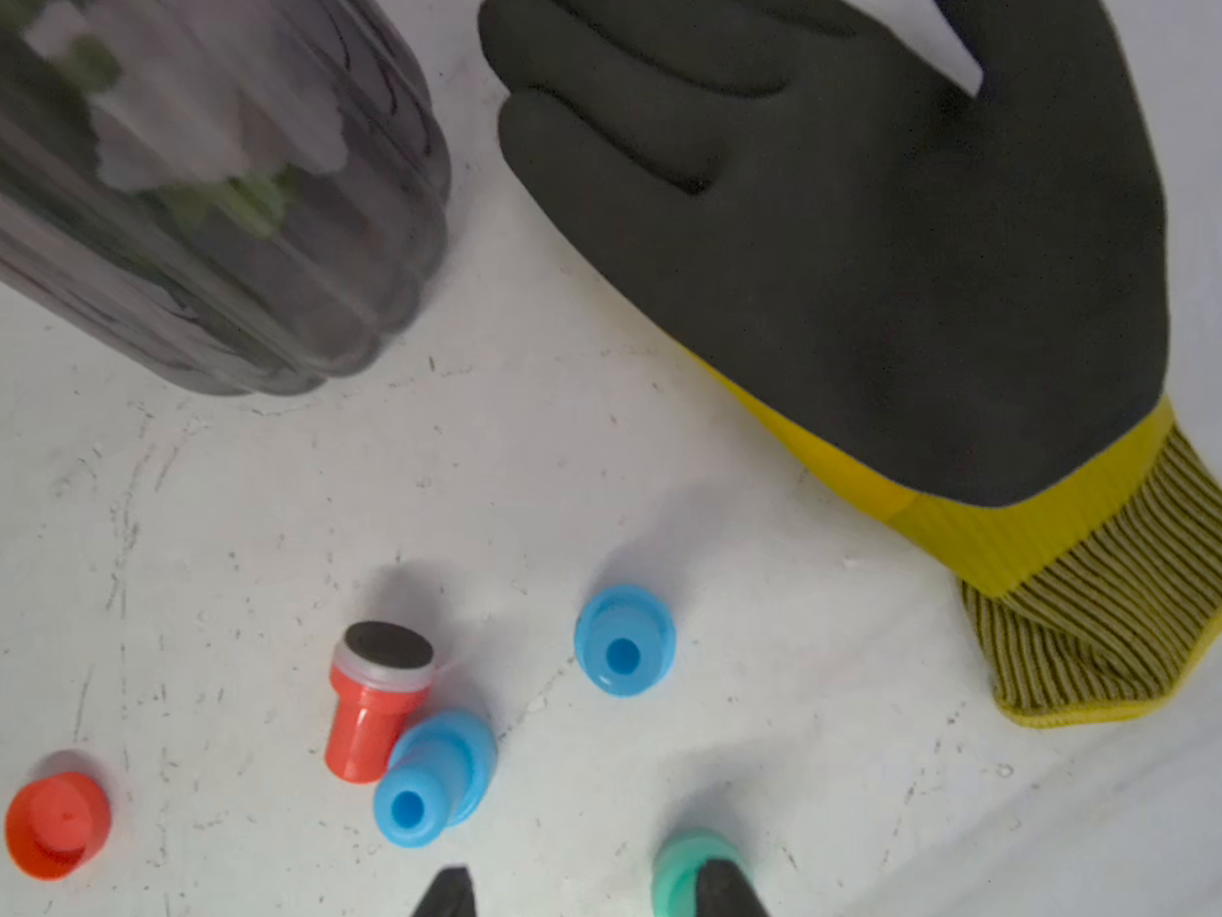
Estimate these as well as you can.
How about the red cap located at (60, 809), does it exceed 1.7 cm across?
Yes.
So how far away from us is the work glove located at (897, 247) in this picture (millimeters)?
Close to 167 mm.
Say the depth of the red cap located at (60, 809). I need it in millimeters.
197 mm, roughly.
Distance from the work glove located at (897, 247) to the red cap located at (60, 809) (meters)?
Close to 0.272 m.
